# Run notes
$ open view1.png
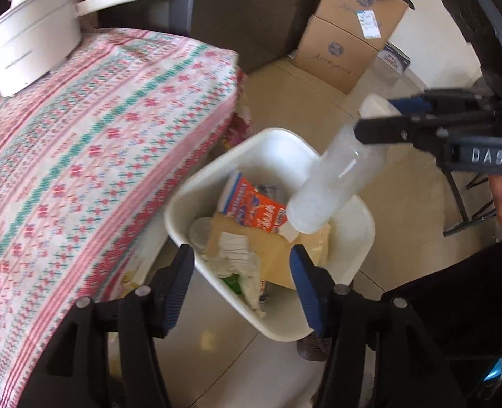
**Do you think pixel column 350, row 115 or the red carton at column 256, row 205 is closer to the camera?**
the red carton at column 256, row 205

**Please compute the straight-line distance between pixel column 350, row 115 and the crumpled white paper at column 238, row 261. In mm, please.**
~849 mm

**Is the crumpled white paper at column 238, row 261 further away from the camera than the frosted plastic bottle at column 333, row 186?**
yes

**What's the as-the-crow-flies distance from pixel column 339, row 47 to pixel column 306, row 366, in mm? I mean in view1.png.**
~1153 mm

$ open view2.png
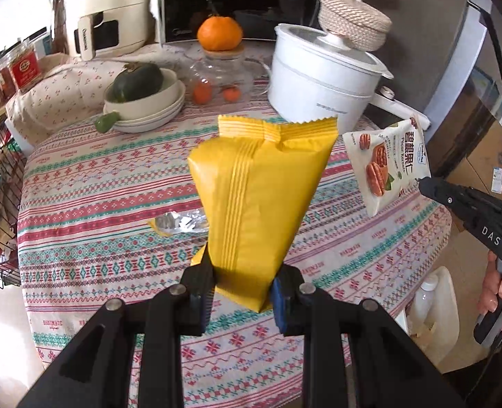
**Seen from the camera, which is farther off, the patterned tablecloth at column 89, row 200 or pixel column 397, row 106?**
pixel column 397, row 106

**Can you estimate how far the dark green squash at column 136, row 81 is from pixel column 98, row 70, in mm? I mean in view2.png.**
~185 mm

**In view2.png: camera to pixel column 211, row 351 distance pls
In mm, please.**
~188 mm

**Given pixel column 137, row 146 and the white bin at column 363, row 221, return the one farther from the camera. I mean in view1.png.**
the white bin at column 363, row 221

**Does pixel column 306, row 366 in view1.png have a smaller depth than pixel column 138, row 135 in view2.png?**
no

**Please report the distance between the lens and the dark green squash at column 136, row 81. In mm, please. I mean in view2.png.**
~287 mm

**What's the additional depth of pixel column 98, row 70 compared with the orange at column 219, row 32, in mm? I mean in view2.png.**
~55 mm

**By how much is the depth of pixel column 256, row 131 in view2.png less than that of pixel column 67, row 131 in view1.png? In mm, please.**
94 mm

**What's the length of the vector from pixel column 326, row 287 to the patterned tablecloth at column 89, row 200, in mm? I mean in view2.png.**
~362 mm

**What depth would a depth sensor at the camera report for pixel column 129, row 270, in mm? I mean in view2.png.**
~219 mm

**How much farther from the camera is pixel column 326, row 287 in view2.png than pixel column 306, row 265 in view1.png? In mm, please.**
149 mm

